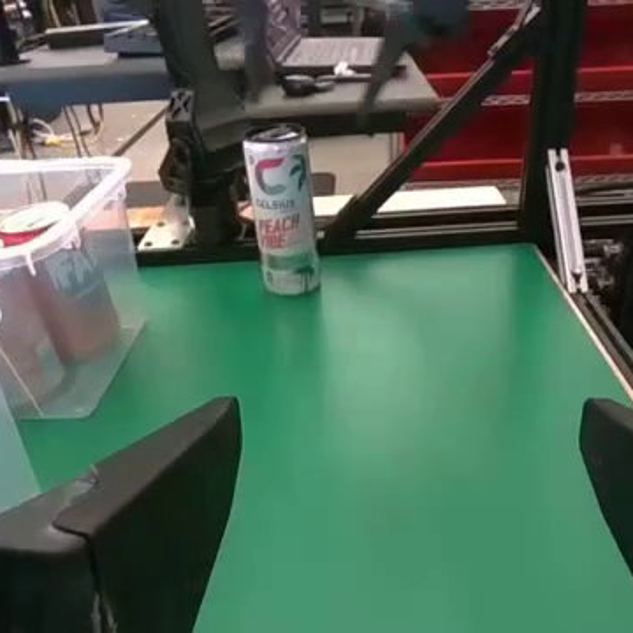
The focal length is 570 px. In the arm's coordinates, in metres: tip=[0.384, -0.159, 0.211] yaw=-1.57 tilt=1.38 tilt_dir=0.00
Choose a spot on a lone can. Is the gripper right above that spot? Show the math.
Lone can: at (282, 210)
Where the gripper would land: below the picture
Error right in the picture ≈ -0.086 m
Error up in the picture ≈ 0.422 m
Picture right, in the arm's axes = (cos(yaw), sin(yaw)) = (cos(-1.57), sin(-1.57)) = (0.001, -1.000)
Picture up, in the arm's axes = (-sin(yaw), cos(yaw)) = (1.000, 0.001)
Move = error right * picture right + error up * picture up = -0.086 * (0.001, -1.000) + 0.422 * (1.000, 0.001) = (0.422, 0.086) m
Goal = tip + move = (0.384, -0.159) + (0.422, 0.086) = (0.806, -0.073) m
Length of the move = sqrt(0.422^2 + 0.086^2) = 0.431 m
Lined up (within 0.02 m)? 0.431 >= 0.02, so no
